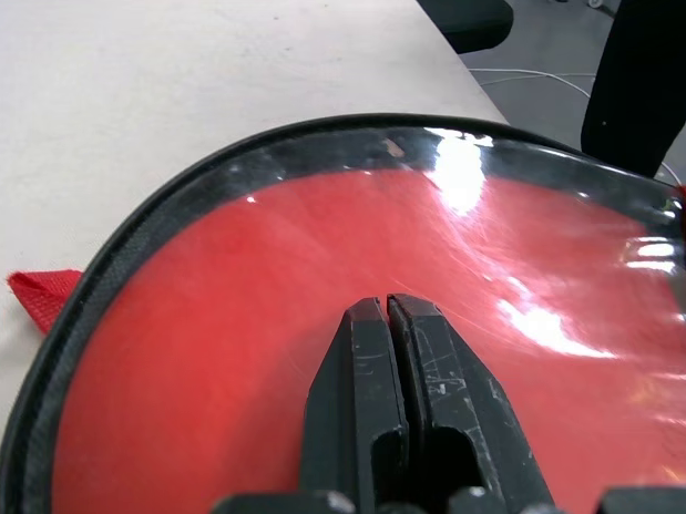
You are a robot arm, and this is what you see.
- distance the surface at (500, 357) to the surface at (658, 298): 2.3 inches
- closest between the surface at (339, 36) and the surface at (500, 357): The surface at (500, 357)
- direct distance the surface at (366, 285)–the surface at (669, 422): 3.3 inches
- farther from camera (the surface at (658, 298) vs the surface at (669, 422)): The surface at (658, 298)
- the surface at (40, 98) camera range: 7.0 inches
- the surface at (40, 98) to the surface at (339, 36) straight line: 5.5 inches
